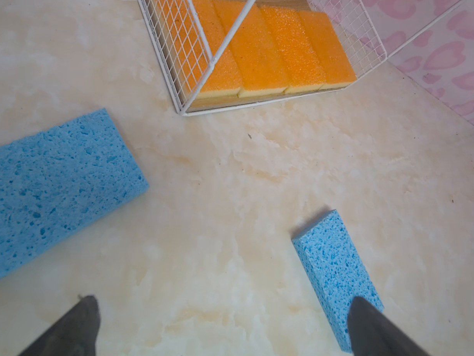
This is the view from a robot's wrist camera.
1. If the blue sponge @ column 31, row 190 were pushed straight away from the orange sponge @ column 317, row 24, which way would it move from the camera's view, left or right?
left
2. If a hook dragged the blue sponge @ column 31, row 190 horizontally until it lined up with the picture's centre, would it move left or right?
right
3. During a left-to-right gripper sweep in the camera's view, is the orange sponge @ column 317, row 24 reached before or after the gripper's present spot?
after
